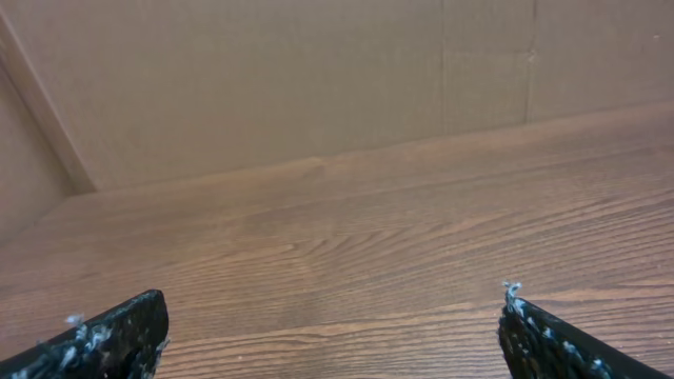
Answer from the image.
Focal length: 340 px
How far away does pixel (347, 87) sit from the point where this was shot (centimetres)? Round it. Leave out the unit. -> 58
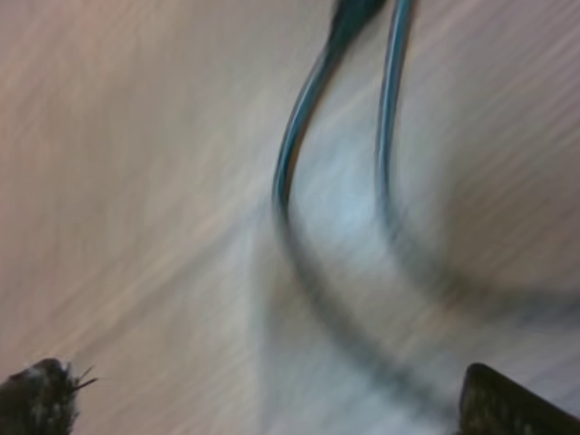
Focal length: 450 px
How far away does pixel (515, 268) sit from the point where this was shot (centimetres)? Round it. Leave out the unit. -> 16
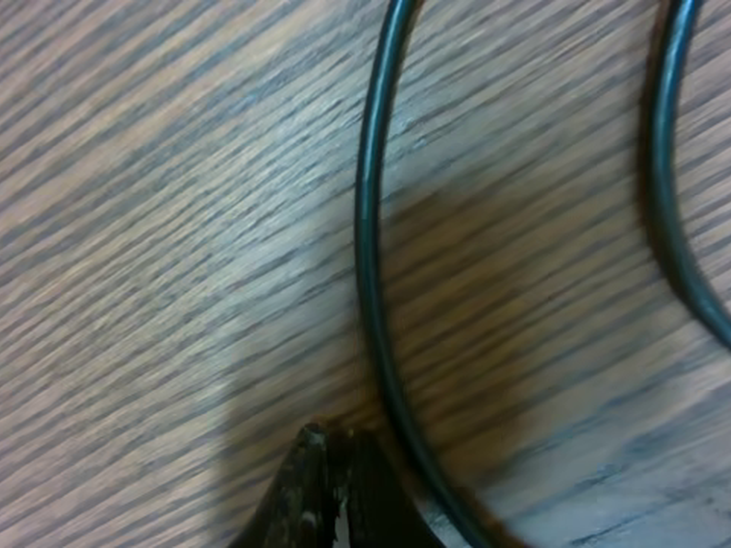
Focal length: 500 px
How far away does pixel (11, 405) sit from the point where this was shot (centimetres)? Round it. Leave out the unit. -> 11
